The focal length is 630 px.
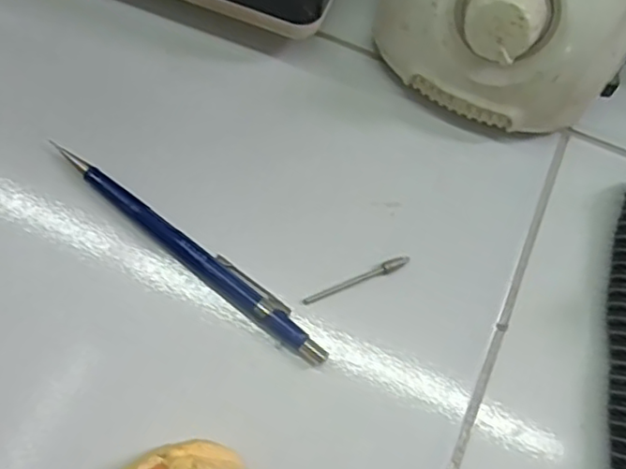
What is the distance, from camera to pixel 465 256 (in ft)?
0.846

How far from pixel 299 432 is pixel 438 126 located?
0.464ft

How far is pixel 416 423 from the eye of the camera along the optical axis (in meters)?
0.234

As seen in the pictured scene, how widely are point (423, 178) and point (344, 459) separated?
0.118 metres

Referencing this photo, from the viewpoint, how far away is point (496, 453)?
231mm

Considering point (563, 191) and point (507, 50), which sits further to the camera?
point (563, 191)

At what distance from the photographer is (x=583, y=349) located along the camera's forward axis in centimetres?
24.5

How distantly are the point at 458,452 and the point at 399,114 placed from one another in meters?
0.141

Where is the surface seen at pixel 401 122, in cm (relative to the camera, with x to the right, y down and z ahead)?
(3.9, -4.9, 27.3)

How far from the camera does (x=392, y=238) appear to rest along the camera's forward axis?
25.8 cm

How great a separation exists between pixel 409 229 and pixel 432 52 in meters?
0.073

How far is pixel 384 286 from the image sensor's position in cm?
25.1

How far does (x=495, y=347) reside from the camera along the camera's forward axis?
0.246m

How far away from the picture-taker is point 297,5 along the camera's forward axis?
25.0 cm

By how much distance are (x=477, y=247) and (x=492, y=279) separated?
15mm

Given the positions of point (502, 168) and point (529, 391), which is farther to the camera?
point (502, 168)

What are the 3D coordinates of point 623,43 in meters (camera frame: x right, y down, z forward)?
(0.119, -0.073, 0.239)

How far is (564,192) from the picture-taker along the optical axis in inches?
10.61

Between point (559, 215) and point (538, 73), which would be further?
point (559, 215)

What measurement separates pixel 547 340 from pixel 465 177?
0.246 feet

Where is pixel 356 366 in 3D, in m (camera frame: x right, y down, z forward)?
(0.017, 0.051, 0.239)
